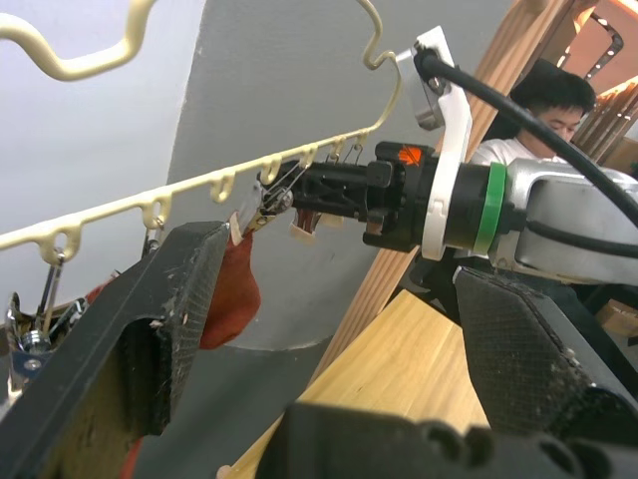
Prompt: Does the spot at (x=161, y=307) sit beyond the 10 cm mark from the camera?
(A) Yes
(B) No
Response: B

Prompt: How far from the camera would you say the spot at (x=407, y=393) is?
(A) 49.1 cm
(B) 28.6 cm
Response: A

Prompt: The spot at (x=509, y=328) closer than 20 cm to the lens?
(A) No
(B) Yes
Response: B

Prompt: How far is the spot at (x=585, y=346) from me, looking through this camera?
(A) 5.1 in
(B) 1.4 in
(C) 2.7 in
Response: C

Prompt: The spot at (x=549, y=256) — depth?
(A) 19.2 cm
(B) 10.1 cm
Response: A

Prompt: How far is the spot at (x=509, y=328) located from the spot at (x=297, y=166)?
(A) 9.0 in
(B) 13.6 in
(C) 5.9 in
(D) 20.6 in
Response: C

